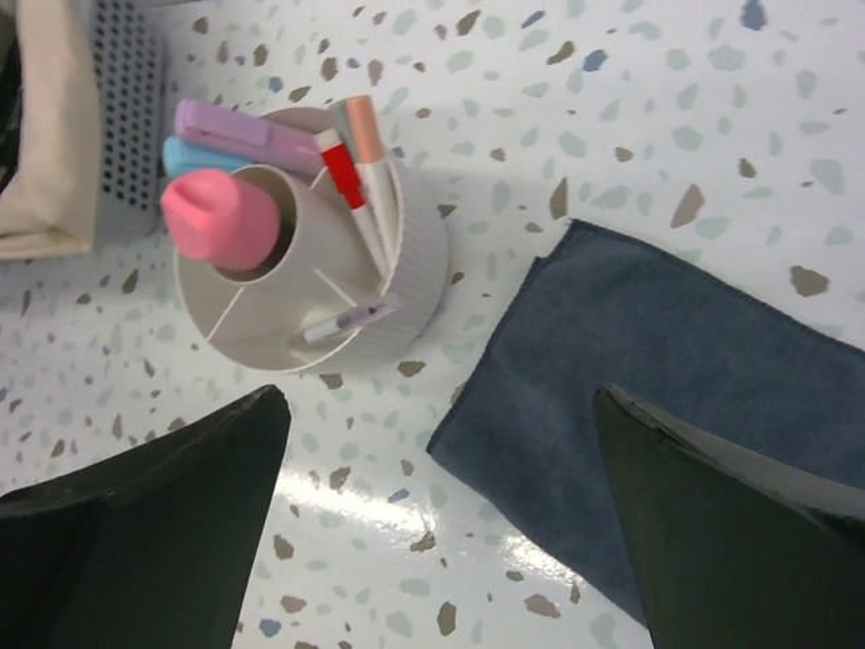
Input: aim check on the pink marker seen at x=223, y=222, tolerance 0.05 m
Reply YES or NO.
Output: NO
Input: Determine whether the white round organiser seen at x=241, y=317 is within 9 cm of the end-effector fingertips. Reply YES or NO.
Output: NO
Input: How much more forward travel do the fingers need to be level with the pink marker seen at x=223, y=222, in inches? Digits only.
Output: 3.9
